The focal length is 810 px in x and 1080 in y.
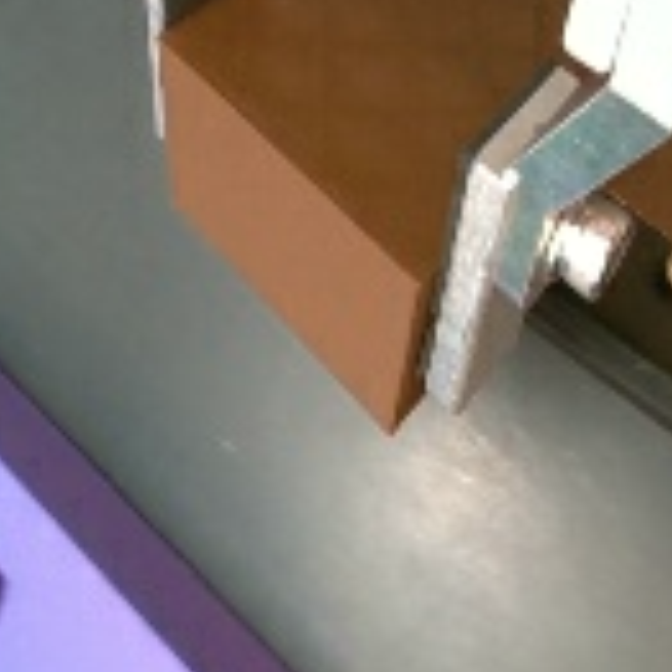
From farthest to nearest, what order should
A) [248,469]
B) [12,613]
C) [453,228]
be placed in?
1. [248,469]
2. [12,613]
3. [453,228]

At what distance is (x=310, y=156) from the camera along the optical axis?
13.8 centimetres

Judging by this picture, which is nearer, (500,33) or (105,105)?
(500,33)

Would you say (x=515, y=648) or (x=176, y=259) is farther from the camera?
(x=176, y=259)

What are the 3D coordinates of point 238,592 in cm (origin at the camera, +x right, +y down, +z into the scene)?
(-3.6, 7.0, 29.0)

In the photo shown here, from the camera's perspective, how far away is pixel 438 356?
0.14m

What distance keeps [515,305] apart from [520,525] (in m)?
0.14

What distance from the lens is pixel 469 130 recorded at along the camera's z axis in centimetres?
14.5

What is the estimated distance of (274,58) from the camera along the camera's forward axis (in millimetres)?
150

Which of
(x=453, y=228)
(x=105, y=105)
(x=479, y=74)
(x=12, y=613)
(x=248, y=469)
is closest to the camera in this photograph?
(x=453, y=228)

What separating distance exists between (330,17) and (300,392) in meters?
0.15

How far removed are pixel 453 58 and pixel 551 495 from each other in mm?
139

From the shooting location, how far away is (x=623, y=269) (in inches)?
9.95

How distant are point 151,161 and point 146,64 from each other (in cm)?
3.0

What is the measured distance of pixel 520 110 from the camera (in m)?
0.12

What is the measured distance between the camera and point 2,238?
335 mm

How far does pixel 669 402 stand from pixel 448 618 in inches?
3.73

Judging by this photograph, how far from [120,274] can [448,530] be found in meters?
0.15

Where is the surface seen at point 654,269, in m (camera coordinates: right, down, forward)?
(0.095, -0.015, 0.250)

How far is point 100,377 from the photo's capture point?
315mm

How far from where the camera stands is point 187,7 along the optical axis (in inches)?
6.08

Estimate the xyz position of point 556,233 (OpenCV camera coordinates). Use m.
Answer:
(0.030, -0.011, 0.115)

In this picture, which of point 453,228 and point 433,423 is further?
point 433,423
